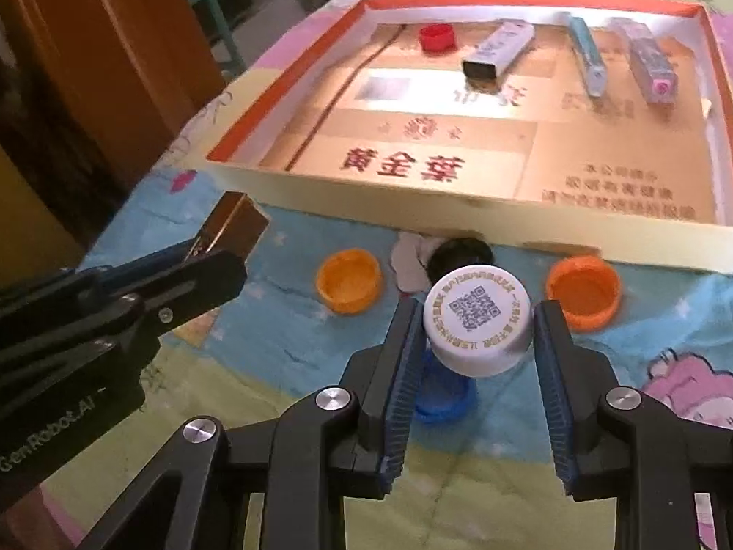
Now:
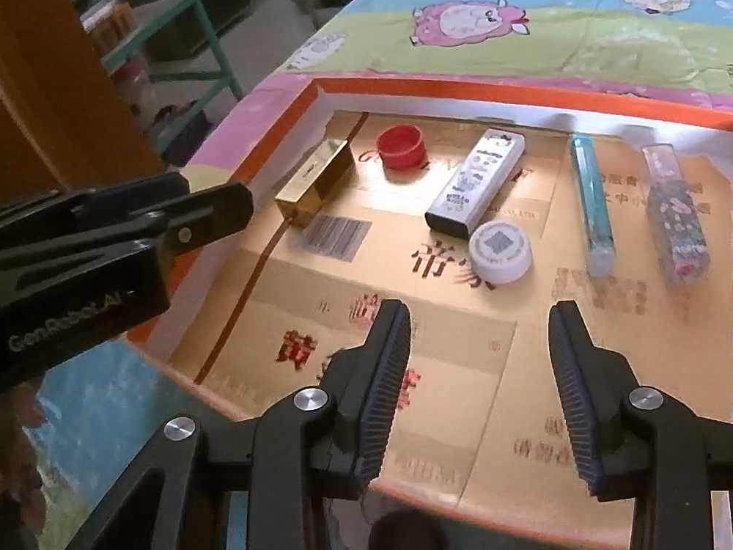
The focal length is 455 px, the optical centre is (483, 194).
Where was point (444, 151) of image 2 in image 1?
[470, 40]
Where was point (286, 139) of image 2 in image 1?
[341, 38]
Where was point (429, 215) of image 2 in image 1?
[466, 63]
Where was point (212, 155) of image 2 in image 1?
[270, 63]
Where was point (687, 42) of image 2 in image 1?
out of view
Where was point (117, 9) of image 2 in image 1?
out of view
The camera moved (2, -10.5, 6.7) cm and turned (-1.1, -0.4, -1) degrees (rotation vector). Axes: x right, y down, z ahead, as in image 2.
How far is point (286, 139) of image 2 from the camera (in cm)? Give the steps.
Same point in image 1: (341, 38)
Lens distortion: too large to triangulate
Estimated depth ~ 29.5 cm
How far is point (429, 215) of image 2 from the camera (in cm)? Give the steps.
Same point in image 1: (466, 63)
Lens distortion: small
Corrected for the turn = (466, 63) rotated by (1.1, 0.4, 1) degrees = (471, 53)
Disparity in y = 53 - 215 = -162 px
Pixels from centre = 53 - 194 = -141 px
Depth = (focal length * move down - pixels from centre * move ahead) / disparity = (455 * (-10.5) - (-141) * 6.7) / (-162) = (-4777.5 - (-944.7)) / (-162) = -3832.8 / (-162) = 23.7 cm
